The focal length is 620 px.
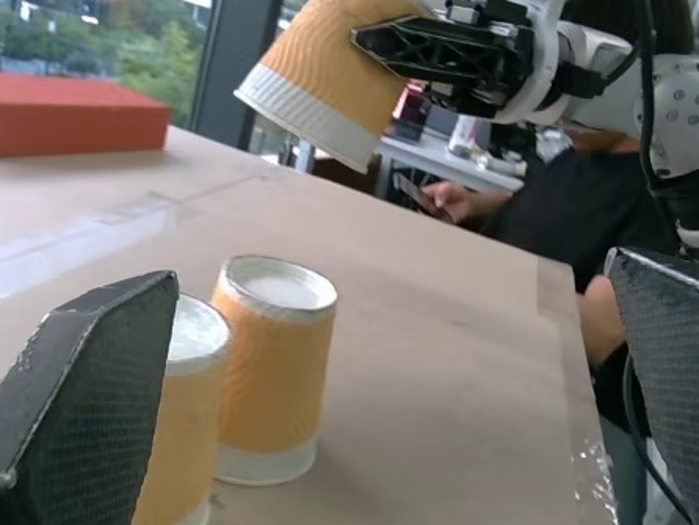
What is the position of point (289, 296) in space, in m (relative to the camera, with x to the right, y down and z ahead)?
(-0.026, 0.015, 0.272)

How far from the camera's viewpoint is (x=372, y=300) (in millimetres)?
490

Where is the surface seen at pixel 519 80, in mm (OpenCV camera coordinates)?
(93, -100, 339)

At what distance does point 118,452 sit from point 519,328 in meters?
0.479

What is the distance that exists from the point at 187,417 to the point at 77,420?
158 mm

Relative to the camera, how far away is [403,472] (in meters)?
0.305

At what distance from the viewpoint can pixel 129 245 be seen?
0.451 m

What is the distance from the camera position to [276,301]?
266 millimetres

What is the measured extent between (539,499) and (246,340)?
17.2cm

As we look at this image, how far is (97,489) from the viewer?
7.0 centimetres

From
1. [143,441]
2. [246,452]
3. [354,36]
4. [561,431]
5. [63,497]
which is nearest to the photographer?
[63,497]

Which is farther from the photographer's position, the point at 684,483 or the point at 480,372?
the point at 480,372

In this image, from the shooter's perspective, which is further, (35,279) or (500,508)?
(35,279)

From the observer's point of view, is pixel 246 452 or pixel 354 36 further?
pixel 354 36

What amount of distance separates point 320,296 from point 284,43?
15.3cm

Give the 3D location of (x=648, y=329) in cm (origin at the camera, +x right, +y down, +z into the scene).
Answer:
(4.1, 0.9, 8.6)

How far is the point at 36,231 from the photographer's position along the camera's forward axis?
42.9 cm

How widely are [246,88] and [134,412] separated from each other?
11.37 inches

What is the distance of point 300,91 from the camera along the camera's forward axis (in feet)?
1.094

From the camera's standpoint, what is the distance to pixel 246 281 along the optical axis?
0.272 meters

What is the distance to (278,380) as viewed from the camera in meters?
0.274

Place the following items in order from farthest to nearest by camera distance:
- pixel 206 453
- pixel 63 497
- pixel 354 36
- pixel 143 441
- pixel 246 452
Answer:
pixel 354 36, pixel 246 452, pixel 206 453, pixel 143 441, pixel 63 497
